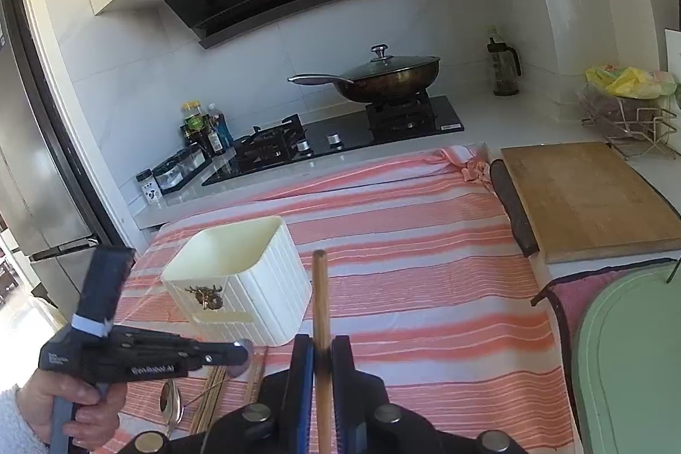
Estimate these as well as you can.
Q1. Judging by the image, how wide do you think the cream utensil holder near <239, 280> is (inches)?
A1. about 7 in

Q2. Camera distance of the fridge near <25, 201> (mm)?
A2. about 1055 mm

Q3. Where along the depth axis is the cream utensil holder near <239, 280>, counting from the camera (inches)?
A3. about 15 in

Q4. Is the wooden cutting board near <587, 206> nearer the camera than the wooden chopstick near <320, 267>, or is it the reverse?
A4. the wooden chopstick

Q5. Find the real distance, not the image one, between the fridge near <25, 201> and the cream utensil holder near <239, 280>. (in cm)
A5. about 135 cm

